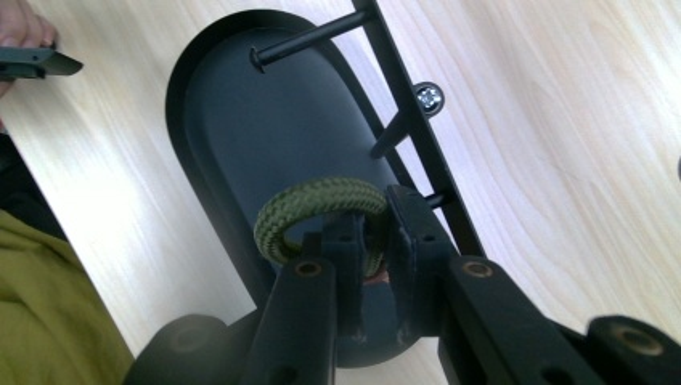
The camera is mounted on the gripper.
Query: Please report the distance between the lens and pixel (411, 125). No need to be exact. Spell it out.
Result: Twelve centimetres
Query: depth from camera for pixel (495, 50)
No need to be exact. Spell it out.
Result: Thirty centimetres
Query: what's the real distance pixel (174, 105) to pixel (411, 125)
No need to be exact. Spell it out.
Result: Twenty-three centimetres
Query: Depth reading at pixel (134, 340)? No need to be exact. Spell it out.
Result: Thirty centimetres
